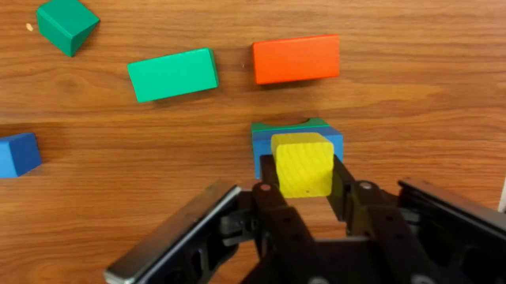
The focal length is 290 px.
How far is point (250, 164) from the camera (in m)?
0.260
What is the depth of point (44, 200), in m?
0.267
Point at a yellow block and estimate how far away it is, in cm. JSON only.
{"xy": [303, 150], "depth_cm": 15.0}
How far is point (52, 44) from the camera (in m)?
0.228
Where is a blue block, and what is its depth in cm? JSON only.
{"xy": [20, 156], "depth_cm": 23.1}
